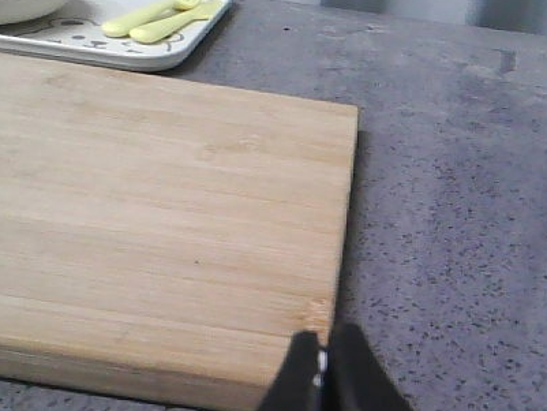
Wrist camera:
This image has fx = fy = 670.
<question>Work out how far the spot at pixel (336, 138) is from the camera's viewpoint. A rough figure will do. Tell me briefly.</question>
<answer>0.35 m from the camera.</answer>
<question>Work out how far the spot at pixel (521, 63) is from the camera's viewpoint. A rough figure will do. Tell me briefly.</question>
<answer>0.59 m from the camera.</answer>
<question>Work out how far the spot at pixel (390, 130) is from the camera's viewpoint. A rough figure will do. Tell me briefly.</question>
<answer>0.42 m from the camera.</answer>
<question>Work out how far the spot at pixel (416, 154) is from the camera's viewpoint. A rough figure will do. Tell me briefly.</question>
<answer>0.39 m from the camera.</answer>
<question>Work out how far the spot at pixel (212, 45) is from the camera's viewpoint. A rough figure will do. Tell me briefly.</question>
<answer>0.54 m from the camera.</answer>
